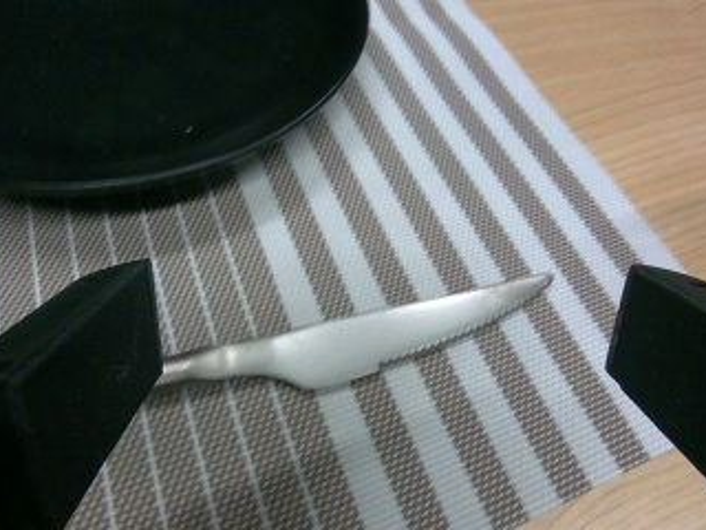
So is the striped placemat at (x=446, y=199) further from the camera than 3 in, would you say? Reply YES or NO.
YES
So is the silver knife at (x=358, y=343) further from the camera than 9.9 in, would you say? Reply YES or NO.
NO
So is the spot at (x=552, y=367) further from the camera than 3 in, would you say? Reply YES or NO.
YES
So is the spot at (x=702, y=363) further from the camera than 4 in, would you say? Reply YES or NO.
NO
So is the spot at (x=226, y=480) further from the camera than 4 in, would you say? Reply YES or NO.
YES
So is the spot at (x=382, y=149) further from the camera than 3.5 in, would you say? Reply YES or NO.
YES
